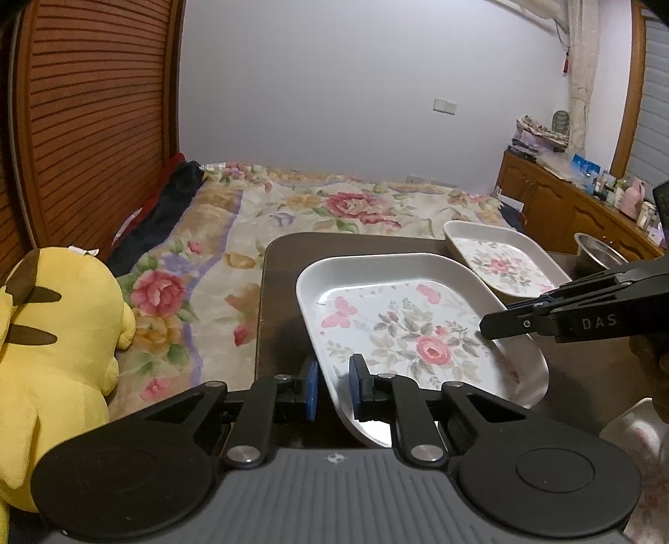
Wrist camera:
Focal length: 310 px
Along the viewing direction, how far away is the spot at pixel [369, 77]?
a. 1584 millimetres b. 453 millimetres c. 2961 millimetres d. 847 millimetres
a
In the actual world, the spot at pixel [92, 355] is how far from the spot at pixel [525, 97]?
a. 2637 millimetres b. 5093 millimetres
a
Tell me the distance from the camera to the spot at pixel [525, 97].
a. 233 millimetres b. 448 millimetres c. 863 millimetres d. 1661 millimetres
d
whats closer to the camera the spot at pixel [323, 523] or the spot at pixel [304, 119]
a. the spot at pixel [304, 119] b. the spot at pixel [323, 523]
b
